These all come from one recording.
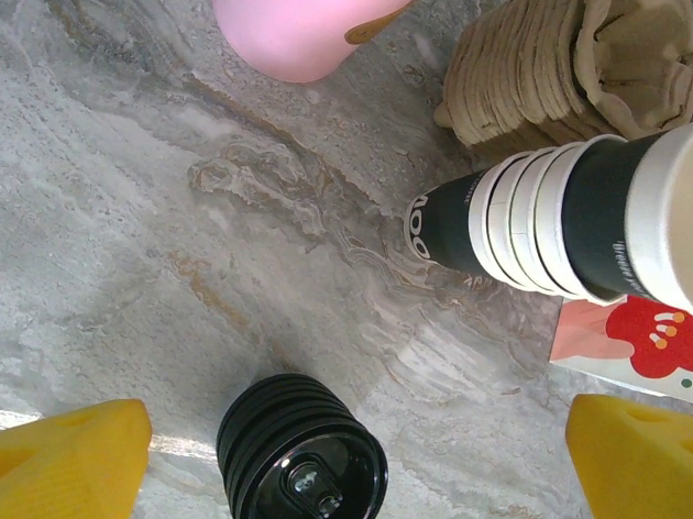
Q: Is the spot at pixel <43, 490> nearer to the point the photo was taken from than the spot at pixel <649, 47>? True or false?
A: True
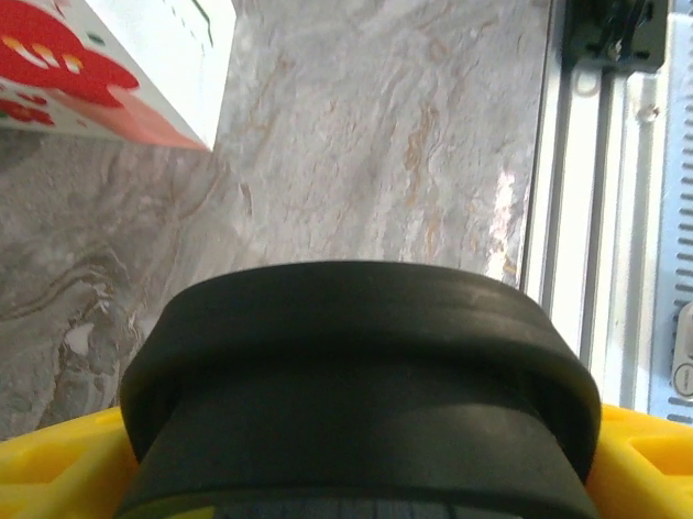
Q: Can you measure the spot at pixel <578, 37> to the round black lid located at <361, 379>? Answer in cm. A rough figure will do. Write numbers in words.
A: Thirty-five centimetres
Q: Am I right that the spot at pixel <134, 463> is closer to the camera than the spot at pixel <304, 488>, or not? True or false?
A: False
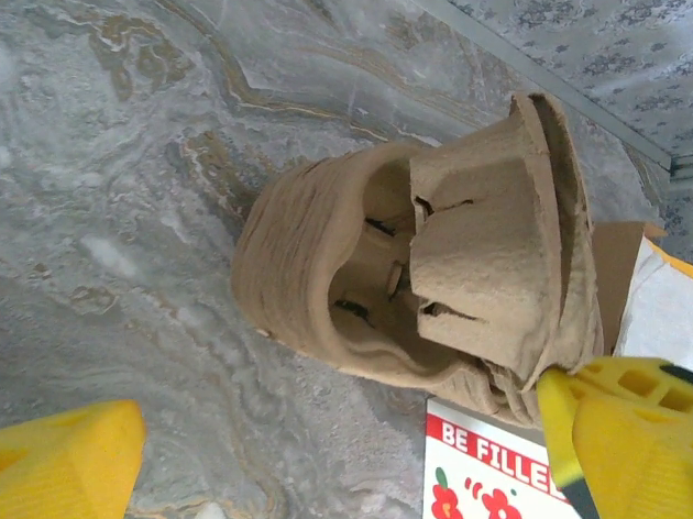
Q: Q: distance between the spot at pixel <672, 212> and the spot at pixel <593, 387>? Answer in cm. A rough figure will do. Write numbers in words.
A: Sixty-nine centimetres
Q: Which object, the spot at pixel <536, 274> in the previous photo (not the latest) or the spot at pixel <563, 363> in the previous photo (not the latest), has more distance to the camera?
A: The spot at pixel <536, 274> in the previous photo (not the latest)
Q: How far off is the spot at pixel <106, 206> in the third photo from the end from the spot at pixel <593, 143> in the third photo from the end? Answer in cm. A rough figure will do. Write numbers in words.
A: Twenty-seven centimetres
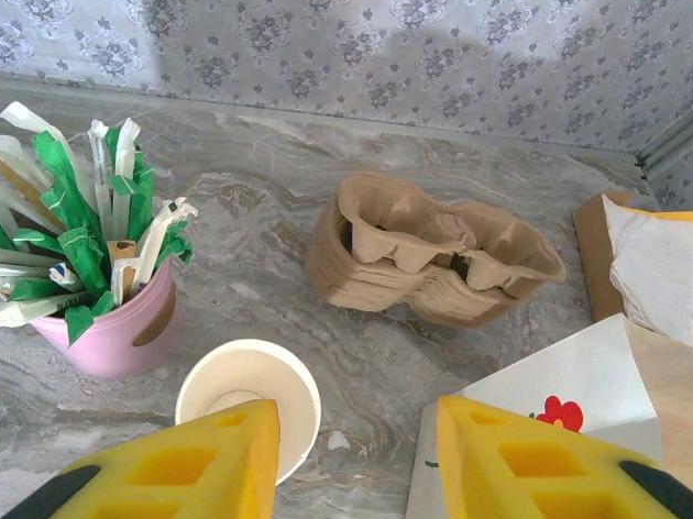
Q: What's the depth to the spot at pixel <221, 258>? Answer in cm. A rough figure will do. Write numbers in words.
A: Forty-seven centimetres
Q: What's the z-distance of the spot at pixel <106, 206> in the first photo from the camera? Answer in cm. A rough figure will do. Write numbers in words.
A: Twenty-seven centimetres
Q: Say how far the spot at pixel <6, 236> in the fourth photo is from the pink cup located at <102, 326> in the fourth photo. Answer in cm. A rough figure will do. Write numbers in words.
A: Eight centimetres
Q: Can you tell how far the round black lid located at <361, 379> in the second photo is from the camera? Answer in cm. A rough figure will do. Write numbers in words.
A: Six centimetres
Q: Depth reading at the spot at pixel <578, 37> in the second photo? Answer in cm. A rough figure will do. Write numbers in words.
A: Thirty-one centimetres
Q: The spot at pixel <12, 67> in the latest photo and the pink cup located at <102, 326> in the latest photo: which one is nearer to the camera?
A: The pink cup located at <102, 326> in the latest photo
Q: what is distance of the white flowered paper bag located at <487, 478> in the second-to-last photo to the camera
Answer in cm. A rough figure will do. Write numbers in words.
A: Thirty-two centimetres
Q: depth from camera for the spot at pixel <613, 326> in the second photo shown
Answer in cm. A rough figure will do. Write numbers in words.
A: Twenty-nine centimetres
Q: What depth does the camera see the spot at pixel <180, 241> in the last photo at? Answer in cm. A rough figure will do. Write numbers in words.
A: Twenty-seven centimetres
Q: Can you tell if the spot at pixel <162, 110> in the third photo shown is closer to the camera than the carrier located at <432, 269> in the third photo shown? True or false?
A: False
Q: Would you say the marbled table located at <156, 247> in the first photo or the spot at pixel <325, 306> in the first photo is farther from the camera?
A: The spot at pixel <325, 306> in the first photo
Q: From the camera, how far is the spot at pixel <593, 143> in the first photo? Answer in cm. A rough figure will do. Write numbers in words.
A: Twenty centimetres
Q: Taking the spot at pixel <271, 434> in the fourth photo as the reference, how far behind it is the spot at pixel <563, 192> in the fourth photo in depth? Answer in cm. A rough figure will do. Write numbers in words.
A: Fifty-eight centimetres
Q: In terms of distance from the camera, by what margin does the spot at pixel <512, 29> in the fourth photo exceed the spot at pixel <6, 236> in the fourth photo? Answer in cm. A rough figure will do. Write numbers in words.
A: Twenty-eight centimetres
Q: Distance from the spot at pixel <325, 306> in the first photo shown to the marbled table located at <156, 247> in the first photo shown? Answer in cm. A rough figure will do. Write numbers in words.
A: Thirteen centimetres
